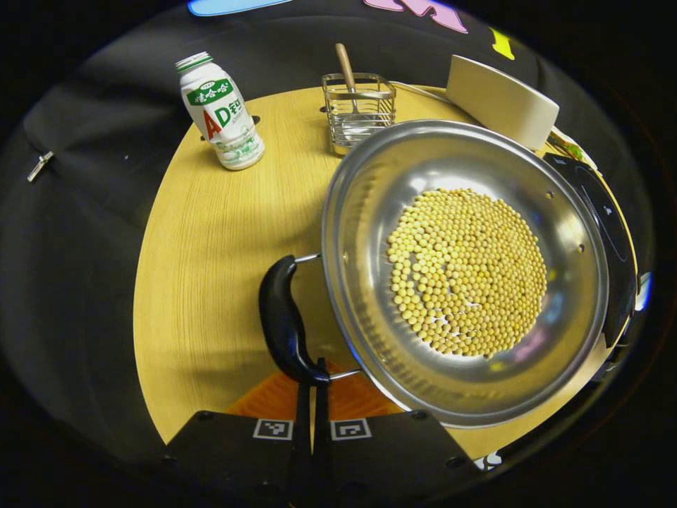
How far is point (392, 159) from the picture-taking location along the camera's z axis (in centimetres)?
18.1

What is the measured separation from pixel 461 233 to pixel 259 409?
0.742 feet

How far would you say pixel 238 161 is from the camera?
24.5 cm

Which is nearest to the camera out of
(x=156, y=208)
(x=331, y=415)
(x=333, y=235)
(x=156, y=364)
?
(x=331, y=415)

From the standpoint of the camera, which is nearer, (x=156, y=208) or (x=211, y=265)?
(x=211, y=265)

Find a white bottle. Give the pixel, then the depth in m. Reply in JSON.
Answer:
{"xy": [221, 113], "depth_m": 0.173}

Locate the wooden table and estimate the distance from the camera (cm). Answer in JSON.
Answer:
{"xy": [207, 240], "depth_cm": 21.5}

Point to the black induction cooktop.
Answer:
[605, 233]

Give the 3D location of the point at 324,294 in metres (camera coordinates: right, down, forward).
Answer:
(-0.012, 0.039, 0.190)

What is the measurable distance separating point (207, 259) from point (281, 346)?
0.152 m

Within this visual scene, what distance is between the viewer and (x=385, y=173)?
0.187 m

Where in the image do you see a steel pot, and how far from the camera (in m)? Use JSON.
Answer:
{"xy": [461, 268], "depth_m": 0.189}

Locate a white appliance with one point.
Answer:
[500,99]

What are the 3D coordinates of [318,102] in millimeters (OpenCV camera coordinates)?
(-30, -330, 345)

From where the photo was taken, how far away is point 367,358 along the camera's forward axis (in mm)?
99

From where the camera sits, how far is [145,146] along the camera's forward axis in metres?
0.371

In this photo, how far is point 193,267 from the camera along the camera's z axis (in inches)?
7.91

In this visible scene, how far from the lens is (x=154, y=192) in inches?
19.40

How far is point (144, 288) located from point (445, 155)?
0.371 metres

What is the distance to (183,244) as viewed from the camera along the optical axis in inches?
8.40

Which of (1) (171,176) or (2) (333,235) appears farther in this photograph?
(1) (171,176)

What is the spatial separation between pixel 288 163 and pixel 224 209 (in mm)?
103

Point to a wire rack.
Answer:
[357, 110]
